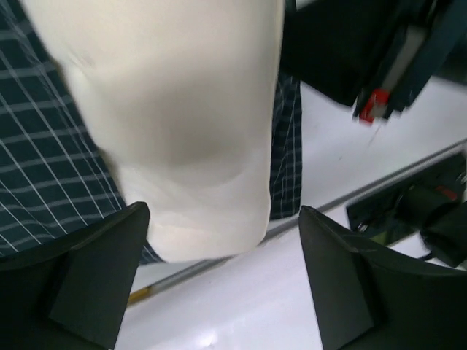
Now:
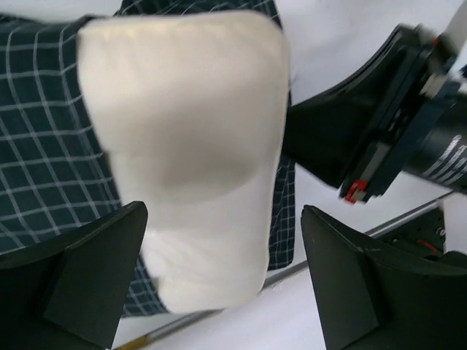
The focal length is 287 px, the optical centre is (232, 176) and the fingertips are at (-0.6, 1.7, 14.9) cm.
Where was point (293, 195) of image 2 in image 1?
[300, 139]
